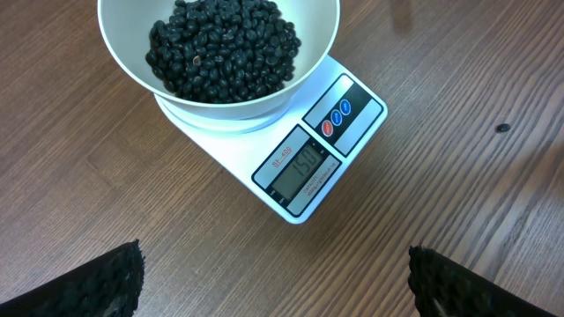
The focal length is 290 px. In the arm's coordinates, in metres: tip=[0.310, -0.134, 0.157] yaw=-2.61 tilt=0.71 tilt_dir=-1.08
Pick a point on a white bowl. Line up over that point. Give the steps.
White bowl: at (128, 17)
Spot straight below the gripper: (274, 243)
Gap right in the picture ≈ -0.115 m
Gap up in the picture ≈ 0.167 m
Picture right, in the arm's axes = (cos(yaw), sin(yaw)) = (cos(-2.61), sin(-2.61)) = (-0.862, -0.507)
Picture up, in the arm's axes = (-sin(yaw), cos(yaw)) = (0.507, -0.862)
Move = gap right × picture right + gap up × picture up = -0.115 × (-0.862, -0.507) + 0.167 × (0.507, -0.862) = (0.184, -0.086) m
Goal = tip + move = (0.310, -0.134) + (0.184, -0.086) = (0.494, -0.220) m
Length of the move = √(0.184² + (-0.086)²) = 0.203 m
Already lined up (within 0.02 m)? 0.203 ≥ 0.02, so no
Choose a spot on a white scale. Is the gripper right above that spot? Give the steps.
White scale: at (288, 150)
Spot straight below the gripper: (274, 243)
Gap right in the picture ≈ 0.011 m
Gap up in the picture ≈ 0.083 m
Picture right, in the arm's axes = (cos(yaw), sin(yaw)) = (cos(-2.61), sin(-2.61)) = (-0.862, -0.507)
Picture up, in the arm's axes = (-sin(yaw), cos(yaw)) = (0.507, -0.862)
Move = gap right × picture right + gap up × picture up = 0.011 × (-0.862, -0.507) + 0.083 × (0.507, -0.862) = (0.033, -0.077) m
Goal = tip + move = (0.310, -0.134) + (0.033, -0.077) = (0.343, -0.211) m
Length of the move = √(0.033² + (-0.077)²) = 0.084 m
Lined up (within 0.02 m)? 0.084 ≥ 0.02, so no
